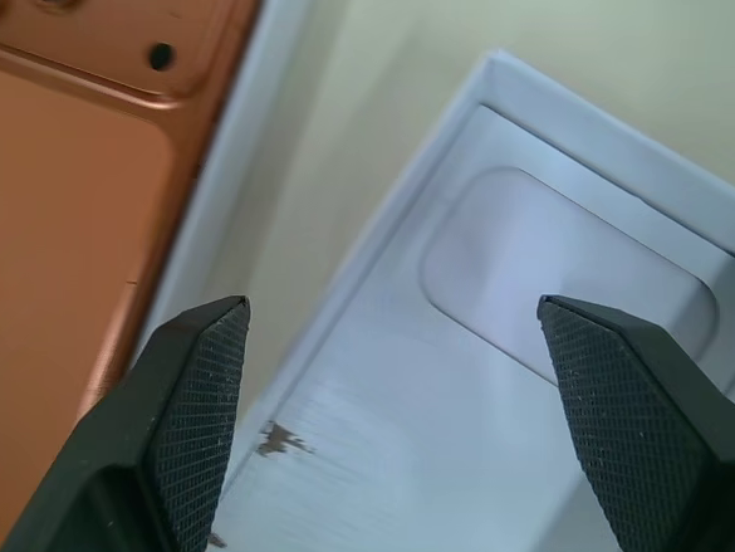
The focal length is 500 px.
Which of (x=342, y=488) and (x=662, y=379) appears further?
(x=342, y=488)

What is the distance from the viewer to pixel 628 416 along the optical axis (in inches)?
2.86

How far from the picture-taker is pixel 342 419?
127 mm

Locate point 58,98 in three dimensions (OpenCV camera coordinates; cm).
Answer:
(-7.6, -4.4, 11.9)

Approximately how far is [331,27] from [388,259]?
2.54 inches

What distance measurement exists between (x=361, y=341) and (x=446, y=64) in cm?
7.6

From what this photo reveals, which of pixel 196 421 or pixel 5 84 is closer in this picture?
pixel 196 421

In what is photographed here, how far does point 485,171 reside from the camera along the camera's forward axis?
12.9cm

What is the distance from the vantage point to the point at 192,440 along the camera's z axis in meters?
0.068

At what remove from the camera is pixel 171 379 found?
6.6 centimetres

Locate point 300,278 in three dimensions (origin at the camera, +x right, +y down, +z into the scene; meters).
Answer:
(-0.017, 0.001, 0.129)

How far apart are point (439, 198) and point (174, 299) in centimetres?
7.2

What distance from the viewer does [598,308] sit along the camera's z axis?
9.0 centimetres

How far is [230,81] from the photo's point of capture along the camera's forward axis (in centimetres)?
12.0

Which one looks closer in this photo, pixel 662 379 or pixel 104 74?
pixel 662 379

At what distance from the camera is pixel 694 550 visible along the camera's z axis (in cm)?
6.1

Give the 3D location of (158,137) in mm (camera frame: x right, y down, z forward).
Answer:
(-50, -33, 116)

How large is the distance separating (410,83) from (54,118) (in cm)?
9.0

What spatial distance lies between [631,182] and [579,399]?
67mm

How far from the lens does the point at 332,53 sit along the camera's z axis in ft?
0.436

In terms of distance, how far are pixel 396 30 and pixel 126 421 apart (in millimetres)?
117
